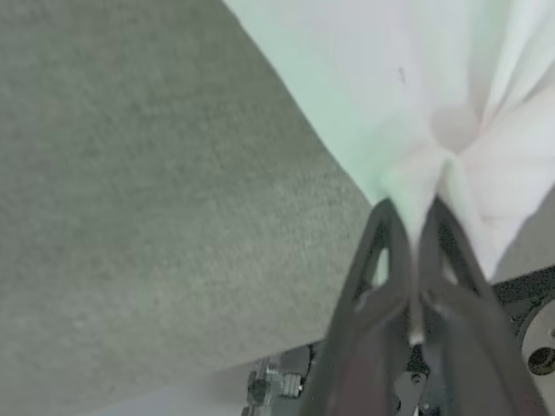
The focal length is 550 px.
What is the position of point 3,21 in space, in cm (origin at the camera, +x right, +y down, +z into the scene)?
(-6.5, -4.5, 14.2)

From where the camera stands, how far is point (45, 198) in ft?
0.53

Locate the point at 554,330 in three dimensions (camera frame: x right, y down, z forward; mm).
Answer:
(220, 103, 419)

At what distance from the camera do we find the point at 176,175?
0.514 feet

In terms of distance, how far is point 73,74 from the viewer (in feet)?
0.48

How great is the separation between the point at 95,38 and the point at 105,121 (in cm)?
2.1

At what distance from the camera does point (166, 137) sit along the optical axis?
0.15 metres

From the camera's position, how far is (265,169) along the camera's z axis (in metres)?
0.15

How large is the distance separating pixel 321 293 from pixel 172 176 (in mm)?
56

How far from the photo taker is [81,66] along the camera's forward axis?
14.6 centimetres

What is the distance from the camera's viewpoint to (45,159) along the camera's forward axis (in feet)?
0.52

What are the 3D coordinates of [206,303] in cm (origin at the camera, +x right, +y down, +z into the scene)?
(-2.0, 2.7, 17.3)

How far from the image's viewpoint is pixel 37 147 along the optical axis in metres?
0.16

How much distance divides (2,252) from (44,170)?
0.03 meters

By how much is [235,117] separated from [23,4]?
0.06 metres

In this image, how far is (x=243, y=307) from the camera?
17.3 cm

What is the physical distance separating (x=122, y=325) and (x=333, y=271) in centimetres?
6.2
